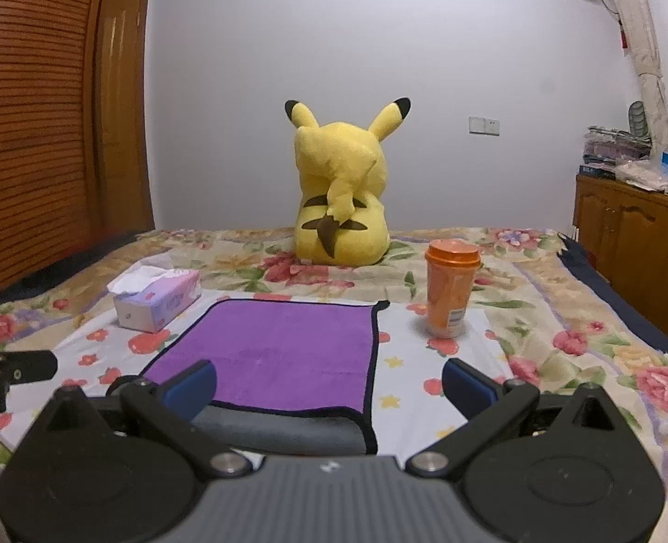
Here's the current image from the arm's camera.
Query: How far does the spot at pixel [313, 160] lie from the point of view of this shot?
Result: 76.0 centimeters
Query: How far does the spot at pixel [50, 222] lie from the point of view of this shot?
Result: 72.9 centimeters
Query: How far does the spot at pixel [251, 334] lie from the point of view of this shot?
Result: 49.7 centimeters
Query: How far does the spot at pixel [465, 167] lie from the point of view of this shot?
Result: 165.8 centimeters
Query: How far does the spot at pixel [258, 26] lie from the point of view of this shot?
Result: 151.9 centimeters
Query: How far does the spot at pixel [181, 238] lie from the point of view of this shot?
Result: 105.6 centimeters
